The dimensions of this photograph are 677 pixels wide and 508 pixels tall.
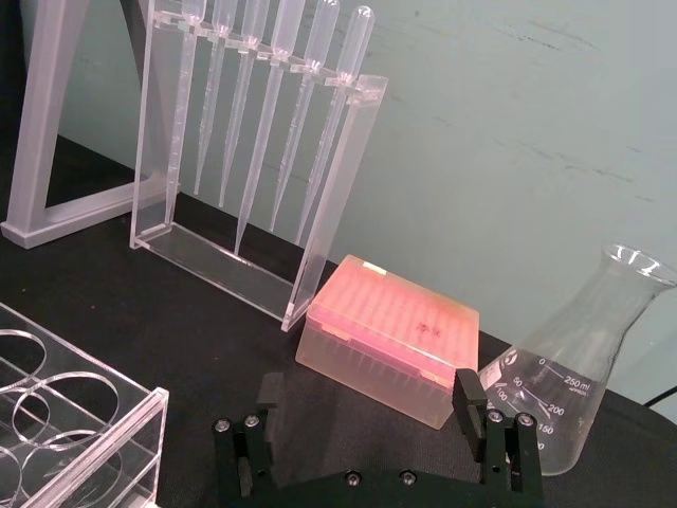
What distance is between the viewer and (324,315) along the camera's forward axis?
267mm

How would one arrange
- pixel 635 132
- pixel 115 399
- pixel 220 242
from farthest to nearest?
pixel 635 132 → pixel 220 242 → pixel 115 399

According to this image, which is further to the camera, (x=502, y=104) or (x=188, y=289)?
(x=502, y=104)

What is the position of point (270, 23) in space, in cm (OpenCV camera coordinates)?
(-10.6, -36.1, 64.7)

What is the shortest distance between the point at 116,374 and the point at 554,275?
2.189ft

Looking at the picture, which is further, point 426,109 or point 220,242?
point 426,109

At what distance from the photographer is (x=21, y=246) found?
306 millimetres

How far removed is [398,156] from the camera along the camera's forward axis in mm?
665

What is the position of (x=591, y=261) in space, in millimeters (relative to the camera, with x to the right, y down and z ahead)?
(391, 11, 636)

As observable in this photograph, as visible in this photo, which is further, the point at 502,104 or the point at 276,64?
the point at 502,104

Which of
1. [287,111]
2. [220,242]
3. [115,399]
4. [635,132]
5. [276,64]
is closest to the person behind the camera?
[115,399]

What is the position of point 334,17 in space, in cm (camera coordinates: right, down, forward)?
(-0.2, -13.9, 24.2)

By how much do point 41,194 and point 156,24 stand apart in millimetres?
147

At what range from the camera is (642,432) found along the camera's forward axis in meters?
0.347

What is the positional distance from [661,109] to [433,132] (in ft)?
0.945

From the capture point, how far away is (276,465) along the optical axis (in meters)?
0.226

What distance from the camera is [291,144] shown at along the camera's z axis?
11.08 inches

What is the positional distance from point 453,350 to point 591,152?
0.458 metres

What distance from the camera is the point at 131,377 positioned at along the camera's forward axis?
24.2 cm

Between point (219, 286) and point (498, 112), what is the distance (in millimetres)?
469

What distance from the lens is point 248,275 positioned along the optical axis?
356 mm

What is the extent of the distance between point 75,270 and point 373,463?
9.88 inches

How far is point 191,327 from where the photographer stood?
0.291 meters
